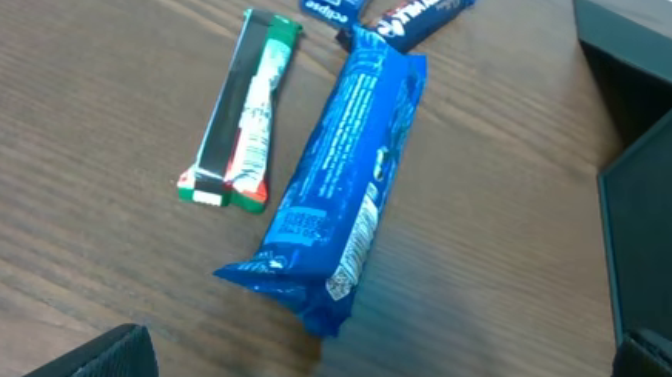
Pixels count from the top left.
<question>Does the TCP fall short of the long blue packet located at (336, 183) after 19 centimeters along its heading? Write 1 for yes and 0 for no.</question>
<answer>0</answer>
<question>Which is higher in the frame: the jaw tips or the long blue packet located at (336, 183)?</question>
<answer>the long blue packet located at (336, 183)</answer>
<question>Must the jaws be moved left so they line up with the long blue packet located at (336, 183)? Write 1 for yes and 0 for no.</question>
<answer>1</answer>
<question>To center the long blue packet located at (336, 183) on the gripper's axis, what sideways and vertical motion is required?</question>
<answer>left: 1.7 centimeters, down: 2.1 centimeters</answer>
